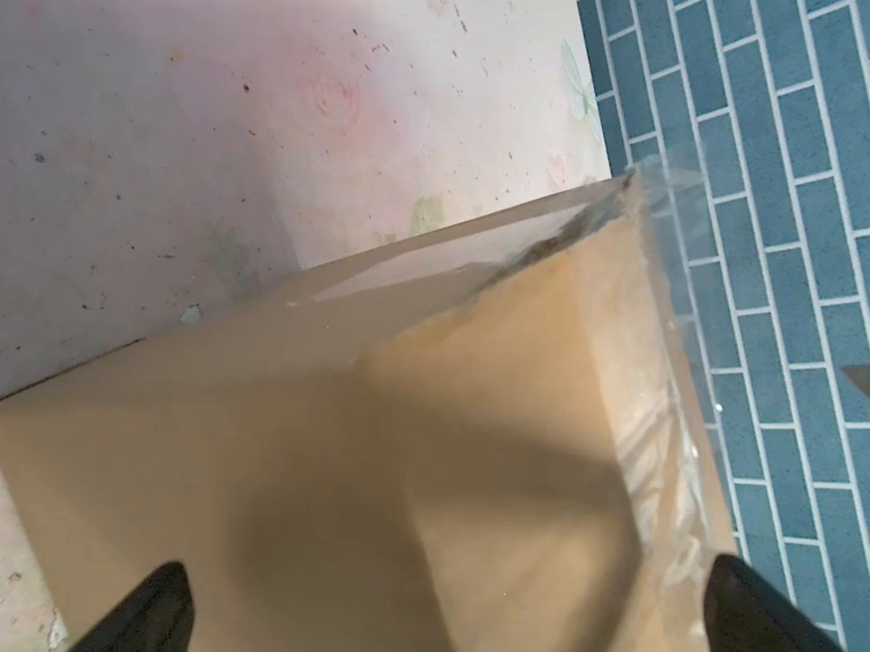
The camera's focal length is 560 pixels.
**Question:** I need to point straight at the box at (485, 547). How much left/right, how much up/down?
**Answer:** 0.7cm right / 1.6cm up

